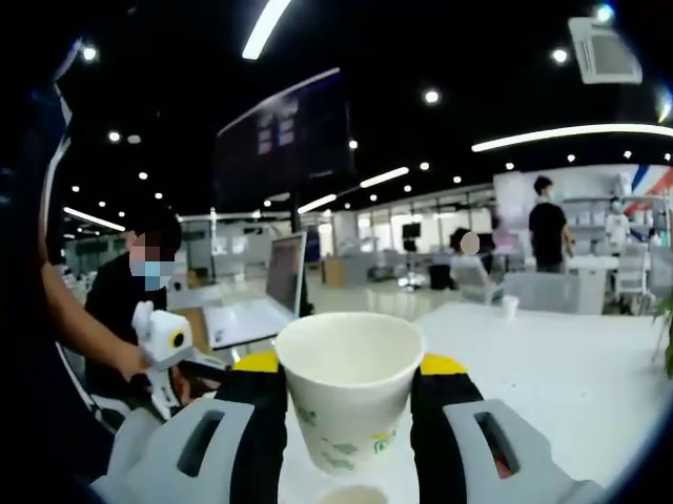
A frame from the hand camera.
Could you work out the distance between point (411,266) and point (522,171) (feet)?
13.7 feet
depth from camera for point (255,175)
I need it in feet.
2.1 feet
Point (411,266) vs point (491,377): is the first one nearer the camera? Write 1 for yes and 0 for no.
0
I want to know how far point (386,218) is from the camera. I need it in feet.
22.4 feet
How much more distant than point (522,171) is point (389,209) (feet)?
9.3 feet
